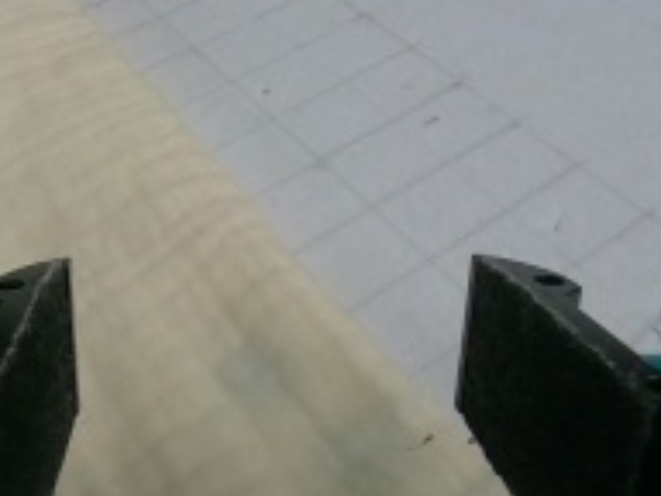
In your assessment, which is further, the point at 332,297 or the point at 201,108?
the point at 201,108

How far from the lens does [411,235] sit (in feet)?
0.579

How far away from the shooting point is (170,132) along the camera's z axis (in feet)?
0.619

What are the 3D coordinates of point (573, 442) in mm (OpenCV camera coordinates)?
(24, 20, 82)

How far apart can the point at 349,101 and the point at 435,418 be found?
101 mm

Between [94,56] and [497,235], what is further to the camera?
[94,56]

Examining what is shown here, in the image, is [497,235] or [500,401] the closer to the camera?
[500,401]

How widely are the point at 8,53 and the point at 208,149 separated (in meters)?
0.070

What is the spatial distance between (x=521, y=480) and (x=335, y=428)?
0.046m

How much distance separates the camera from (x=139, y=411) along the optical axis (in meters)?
0.138

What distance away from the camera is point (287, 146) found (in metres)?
0.193

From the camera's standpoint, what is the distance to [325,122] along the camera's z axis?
20.0 centimetres

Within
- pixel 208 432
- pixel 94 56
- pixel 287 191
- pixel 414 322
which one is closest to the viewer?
pixel 208 432

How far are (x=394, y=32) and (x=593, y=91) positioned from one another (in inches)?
2.18

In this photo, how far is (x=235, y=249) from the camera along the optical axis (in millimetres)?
164

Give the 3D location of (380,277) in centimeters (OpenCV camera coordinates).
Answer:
(1.0, 0.7, 16.9)

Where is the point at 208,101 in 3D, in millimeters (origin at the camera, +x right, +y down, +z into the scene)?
(-33, -40, 203)

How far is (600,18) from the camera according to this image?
0.755ft

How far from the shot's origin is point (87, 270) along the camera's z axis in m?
0.163

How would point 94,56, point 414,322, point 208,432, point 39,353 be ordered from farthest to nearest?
point 94,56, point 414,322, point 208,432, point 39,353

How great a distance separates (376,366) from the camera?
0.488 ft

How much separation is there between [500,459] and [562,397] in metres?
0.016

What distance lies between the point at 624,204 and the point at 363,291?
0.213ft
